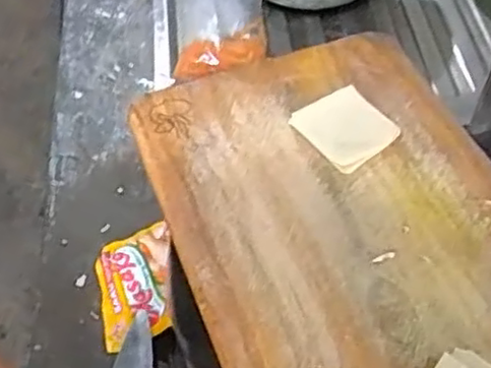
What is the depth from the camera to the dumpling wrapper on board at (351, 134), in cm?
40.1
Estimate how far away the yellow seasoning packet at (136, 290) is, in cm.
50.4
